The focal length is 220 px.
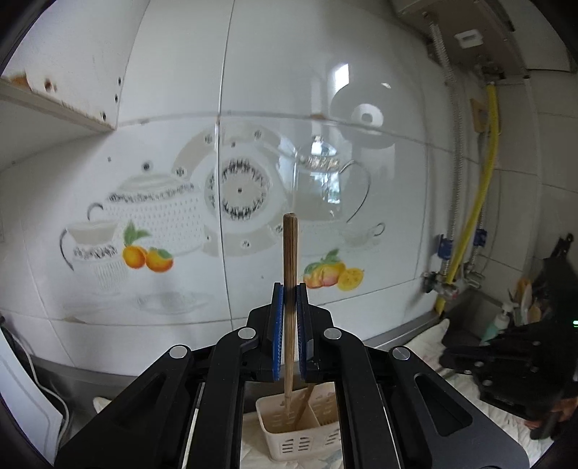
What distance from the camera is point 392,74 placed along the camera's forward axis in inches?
10.26

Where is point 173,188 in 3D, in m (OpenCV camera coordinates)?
(-0.126, -0.048, 0.212)

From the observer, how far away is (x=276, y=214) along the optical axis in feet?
0.844

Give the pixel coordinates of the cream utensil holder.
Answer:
(303, 438)

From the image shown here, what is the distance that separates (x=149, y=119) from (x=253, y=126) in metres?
0.119

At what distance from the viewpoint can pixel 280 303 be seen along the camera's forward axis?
102 mm

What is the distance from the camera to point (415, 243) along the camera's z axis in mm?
352

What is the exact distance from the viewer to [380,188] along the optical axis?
0.298 m

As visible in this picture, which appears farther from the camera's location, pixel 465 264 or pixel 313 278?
pixel 465 264

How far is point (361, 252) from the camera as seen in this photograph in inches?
12.29

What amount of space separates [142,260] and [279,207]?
0.174 meters

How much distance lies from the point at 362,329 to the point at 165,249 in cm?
33.9

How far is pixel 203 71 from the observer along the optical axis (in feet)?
0.614

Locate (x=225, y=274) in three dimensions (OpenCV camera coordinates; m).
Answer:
(-0.077, 0.049, 0.254)

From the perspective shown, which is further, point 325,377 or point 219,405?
point 325,377

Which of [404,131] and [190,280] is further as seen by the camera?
[404,131]

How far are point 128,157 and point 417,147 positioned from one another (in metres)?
0.408

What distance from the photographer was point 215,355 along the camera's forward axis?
2.53 inches

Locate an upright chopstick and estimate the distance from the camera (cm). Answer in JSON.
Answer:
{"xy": [290, 289], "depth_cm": 12.0}
